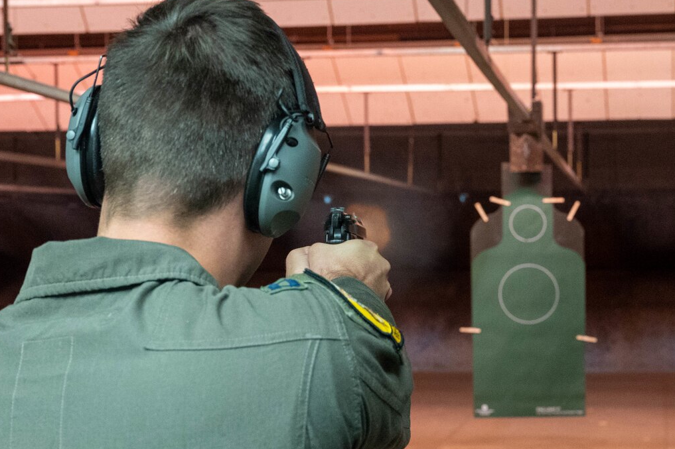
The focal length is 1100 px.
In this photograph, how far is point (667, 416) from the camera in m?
9.44

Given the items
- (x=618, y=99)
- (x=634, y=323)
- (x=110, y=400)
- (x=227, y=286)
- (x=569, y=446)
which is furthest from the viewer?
(x=634, y=323)

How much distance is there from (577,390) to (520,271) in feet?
2.65

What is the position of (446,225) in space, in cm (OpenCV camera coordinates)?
(154, 1, 1556)

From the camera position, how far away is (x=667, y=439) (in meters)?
8.36

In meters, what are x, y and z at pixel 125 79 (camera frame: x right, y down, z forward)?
(-0.18, -0.13, 0.95)

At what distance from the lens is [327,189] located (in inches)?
580

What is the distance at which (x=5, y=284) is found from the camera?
666 inches

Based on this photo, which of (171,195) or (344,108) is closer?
(171,195)

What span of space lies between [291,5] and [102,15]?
4.42 feet

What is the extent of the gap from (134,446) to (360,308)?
214 mm

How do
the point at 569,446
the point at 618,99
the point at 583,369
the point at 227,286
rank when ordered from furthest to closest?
the point at 618,99 > the point at 569,446 > the point at 583,369 > the point at 227,286

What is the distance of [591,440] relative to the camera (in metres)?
8.39

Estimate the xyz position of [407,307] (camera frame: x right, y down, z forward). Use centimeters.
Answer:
(93, 110, 1464)

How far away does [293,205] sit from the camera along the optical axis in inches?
38.4

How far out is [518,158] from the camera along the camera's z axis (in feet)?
21.6

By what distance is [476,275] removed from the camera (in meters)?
6.97

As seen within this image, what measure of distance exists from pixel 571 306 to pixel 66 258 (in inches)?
242

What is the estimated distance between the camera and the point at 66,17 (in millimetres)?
7748

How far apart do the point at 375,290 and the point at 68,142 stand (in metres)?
0.33

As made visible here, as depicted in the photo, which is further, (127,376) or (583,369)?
(583,369)

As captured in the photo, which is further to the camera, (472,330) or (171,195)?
(472,330)

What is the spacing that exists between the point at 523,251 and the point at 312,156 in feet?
20.0
